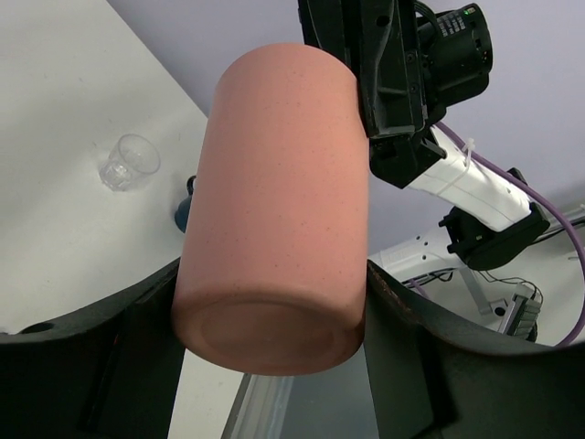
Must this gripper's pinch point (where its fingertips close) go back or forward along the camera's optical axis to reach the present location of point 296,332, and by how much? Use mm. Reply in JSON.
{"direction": "back", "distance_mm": 38}

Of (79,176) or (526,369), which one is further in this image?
(79,176)

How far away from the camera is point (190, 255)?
10.9cm

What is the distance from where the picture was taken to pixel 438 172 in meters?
0.38

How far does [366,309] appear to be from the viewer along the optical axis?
4.84 inches

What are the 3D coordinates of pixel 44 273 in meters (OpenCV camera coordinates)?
(-0.281, 0.059, 0.403)

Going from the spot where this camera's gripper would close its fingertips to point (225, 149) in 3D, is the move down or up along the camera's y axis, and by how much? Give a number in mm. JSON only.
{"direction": "up", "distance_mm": 43}

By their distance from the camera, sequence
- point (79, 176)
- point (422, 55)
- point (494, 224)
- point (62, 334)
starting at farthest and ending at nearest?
point (79, 176) → point (494, 224) → point (422, 55) → point (62, 334)

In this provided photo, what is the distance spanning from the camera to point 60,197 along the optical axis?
45.5 centimetres

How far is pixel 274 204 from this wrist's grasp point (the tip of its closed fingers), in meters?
0.05

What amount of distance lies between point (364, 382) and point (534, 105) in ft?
2.24

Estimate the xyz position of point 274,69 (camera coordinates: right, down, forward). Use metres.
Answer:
(-0.007, -0.061, 0.142)

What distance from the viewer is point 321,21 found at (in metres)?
0.21

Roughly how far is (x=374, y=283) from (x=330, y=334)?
21 millimetres

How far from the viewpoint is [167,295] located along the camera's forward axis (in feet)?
0.36

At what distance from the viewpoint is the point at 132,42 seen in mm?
695

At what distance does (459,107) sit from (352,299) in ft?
2.40

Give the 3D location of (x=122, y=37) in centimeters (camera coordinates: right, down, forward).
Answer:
(-32.3, -35.4, 67.9)

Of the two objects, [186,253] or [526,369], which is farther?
[186,253]

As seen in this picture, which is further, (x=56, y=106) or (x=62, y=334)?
(x=56, y=106)

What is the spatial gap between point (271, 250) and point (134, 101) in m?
0.64

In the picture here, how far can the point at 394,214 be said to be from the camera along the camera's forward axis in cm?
88.9

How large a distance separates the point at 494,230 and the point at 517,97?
1.216 feet

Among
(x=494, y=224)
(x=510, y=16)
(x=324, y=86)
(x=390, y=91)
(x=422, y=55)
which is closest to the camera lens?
(x=324, y=86)

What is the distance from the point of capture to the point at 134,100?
2.074ft

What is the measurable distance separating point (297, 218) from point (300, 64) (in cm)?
7.3

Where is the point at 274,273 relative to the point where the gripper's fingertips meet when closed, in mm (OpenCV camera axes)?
(1, -4, -53)
